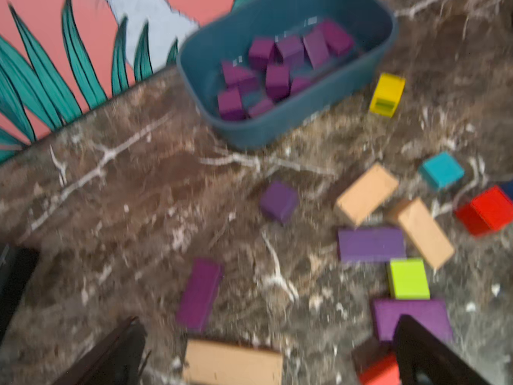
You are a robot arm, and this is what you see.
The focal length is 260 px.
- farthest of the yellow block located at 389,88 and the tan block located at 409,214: The yellow block
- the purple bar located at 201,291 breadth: 3 centimetres
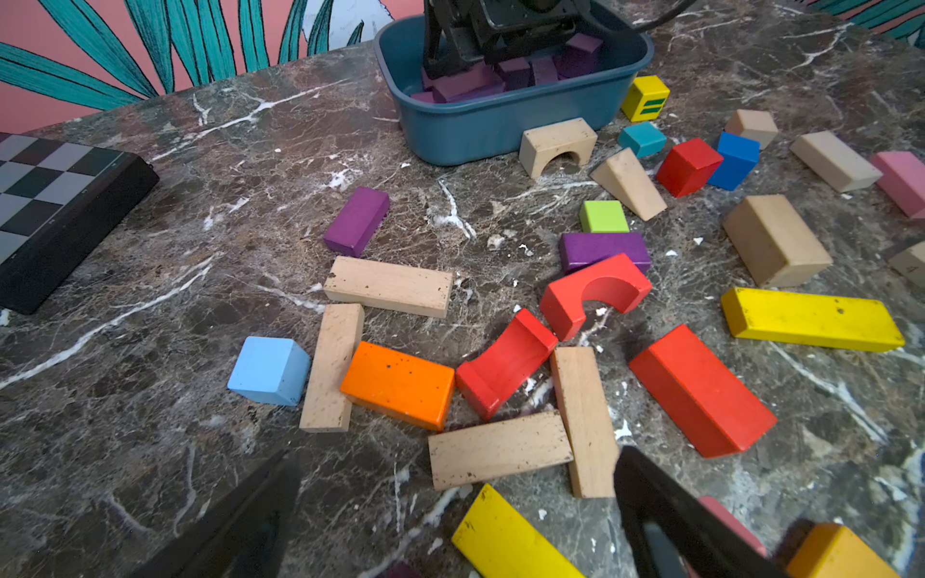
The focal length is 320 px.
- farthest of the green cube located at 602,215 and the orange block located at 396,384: The green cube
